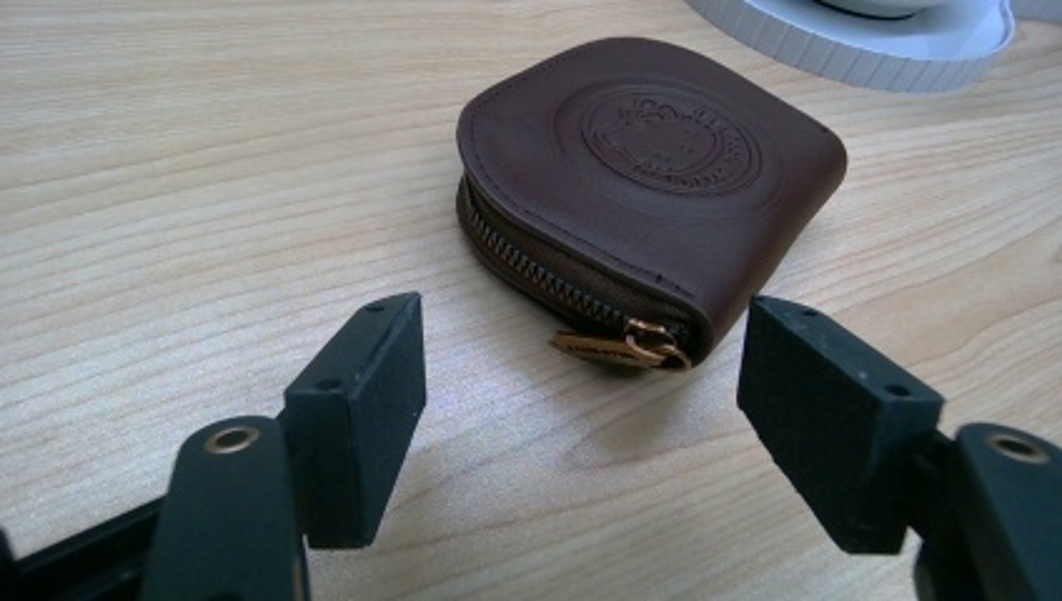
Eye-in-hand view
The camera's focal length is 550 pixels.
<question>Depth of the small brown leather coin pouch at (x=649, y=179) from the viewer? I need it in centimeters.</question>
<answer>13.2 centimeters from the camera.</answer>
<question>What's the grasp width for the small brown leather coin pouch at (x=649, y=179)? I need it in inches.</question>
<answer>That'd be about 3.3 inches.</answer>
